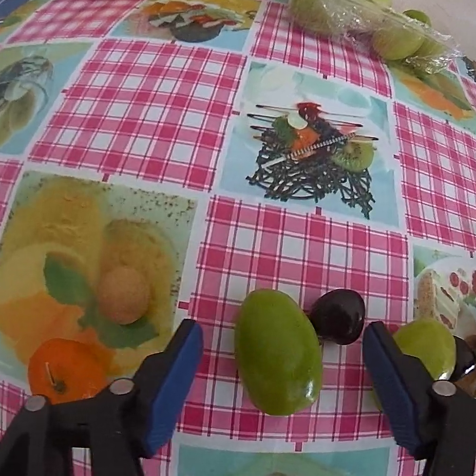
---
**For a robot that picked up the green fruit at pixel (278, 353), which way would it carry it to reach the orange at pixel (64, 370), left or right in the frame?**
Left

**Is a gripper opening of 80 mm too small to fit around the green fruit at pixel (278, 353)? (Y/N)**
N

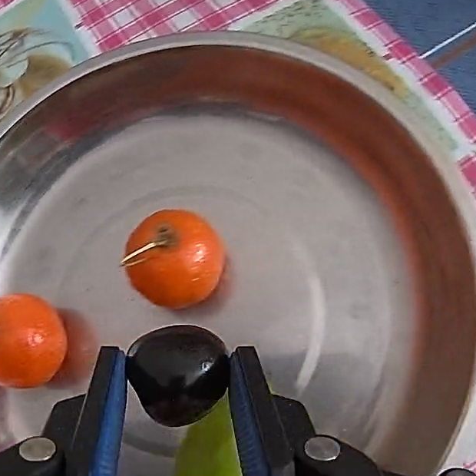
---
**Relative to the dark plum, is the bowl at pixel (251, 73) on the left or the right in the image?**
Right

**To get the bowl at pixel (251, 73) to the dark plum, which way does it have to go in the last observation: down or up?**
Down

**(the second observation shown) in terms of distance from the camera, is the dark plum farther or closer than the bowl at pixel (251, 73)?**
Closer

